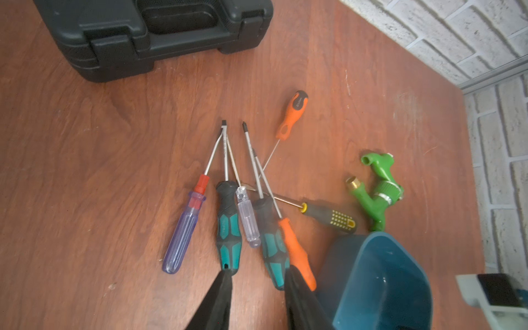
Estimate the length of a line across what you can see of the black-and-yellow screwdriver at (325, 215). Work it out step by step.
True size ≈ 14.4 cm
Edges: (273, 194), (356, 227)
Apparent size = √((356 − 273)² + (227 − 194)²) = 89 px
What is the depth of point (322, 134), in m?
0.328
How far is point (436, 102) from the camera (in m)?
0.527
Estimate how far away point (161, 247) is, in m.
0.207
